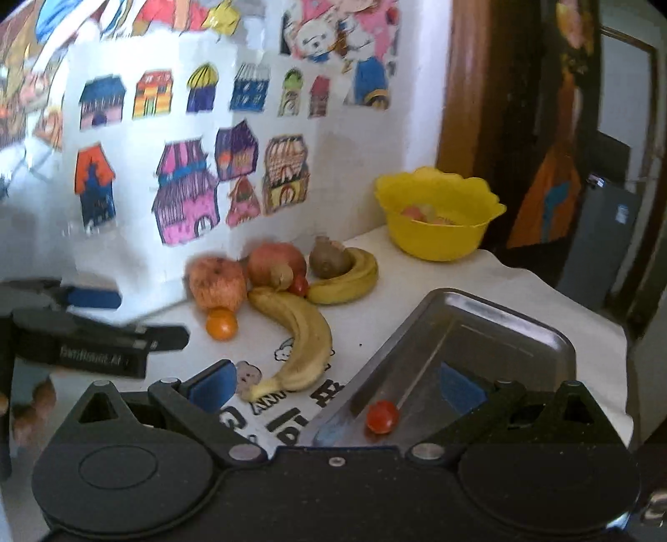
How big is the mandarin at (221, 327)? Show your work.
Physical span ≈ 3.3 cm
Opposite edges: (221, 308), (221, 341)
Span in pixels = 341 - 308 = 33 px
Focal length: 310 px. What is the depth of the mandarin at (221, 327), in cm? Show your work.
Depth = focal length × physical span / span in pixels = 310 × 3.3 / 33 = 31.0 cm
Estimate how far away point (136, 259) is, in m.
0.272
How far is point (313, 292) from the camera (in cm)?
35.5
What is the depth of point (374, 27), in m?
0.369
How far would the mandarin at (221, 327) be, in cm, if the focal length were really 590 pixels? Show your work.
Depth = focal length × physical span / span in pixels = 590 × 3.3 / 33 = 59.0 cm
